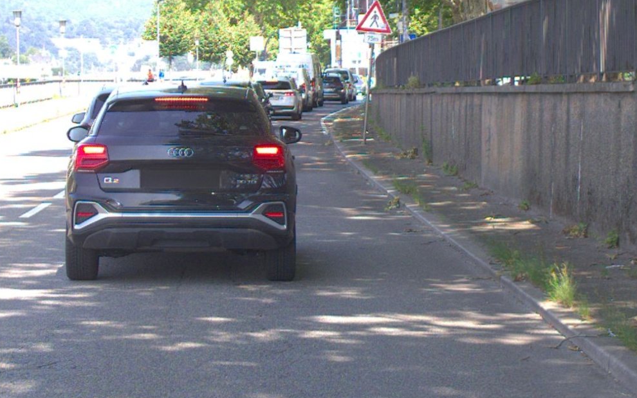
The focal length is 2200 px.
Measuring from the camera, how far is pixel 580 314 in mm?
14074

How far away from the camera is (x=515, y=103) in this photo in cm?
2840

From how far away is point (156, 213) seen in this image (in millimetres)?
16218

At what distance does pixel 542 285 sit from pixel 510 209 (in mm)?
8989

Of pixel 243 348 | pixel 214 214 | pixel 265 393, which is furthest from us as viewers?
pixel 214 214

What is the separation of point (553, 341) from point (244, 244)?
3.68 metres

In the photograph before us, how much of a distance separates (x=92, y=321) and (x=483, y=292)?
3.51 meters

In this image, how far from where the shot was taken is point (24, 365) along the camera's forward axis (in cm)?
1203

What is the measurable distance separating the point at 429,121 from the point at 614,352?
1234 inches

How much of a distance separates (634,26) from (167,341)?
27.9 feet

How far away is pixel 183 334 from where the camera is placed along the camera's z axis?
13381 millimetres

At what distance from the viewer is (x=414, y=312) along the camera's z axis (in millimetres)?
14824

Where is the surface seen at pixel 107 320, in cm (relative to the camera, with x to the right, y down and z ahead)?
(-135, 77, 1411)

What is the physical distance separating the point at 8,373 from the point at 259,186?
493cm

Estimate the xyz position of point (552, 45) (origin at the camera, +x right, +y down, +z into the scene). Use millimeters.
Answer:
(2754, -1792, 26045)

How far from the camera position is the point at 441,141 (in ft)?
133

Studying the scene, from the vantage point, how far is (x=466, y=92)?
35.1 metres

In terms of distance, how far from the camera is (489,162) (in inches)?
1247

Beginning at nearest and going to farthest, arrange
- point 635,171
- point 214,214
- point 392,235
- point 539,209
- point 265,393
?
point 265,393, point 214,214, point 635,171, point 392,235, point 539,209

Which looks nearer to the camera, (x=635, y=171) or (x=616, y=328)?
(x=616, y=328)

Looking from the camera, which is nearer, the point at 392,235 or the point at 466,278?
the point at 466,278

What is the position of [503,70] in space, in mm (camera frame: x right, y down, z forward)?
(2639, -1820, 31486)

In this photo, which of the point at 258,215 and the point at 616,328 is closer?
the point at 616,328
